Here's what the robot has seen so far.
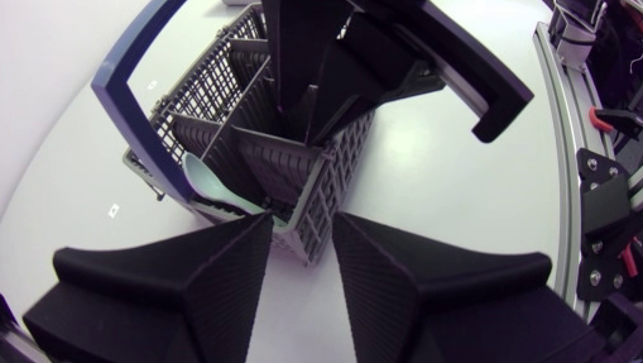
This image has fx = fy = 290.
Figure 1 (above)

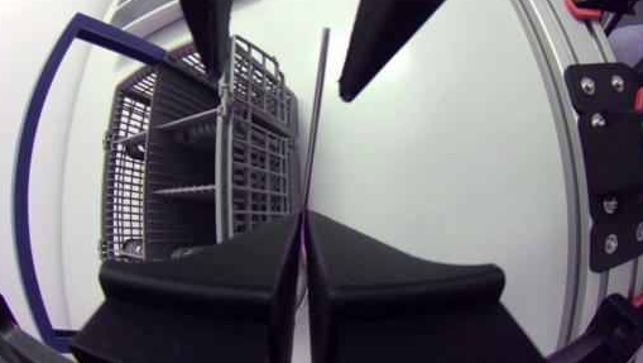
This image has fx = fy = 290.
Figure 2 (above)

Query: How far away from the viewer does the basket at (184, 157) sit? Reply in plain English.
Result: I'd say 0.214 m.
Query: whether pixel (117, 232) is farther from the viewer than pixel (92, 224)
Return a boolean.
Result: false
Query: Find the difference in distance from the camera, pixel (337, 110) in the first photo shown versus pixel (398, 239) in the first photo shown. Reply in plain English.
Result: Pixel (337, 110) in the first photo shown is farther by 0.046 m.
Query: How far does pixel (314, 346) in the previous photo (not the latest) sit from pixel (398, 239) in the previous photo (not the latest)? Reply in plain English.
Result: 0.194 m
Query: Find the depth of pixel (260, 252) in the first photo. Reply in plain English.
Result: Looks like 0.103 m.
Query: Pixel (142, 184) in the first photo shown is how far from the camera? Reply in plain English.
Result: The camera is 0.314 m from pixel (142, 184) in the first photo shown.
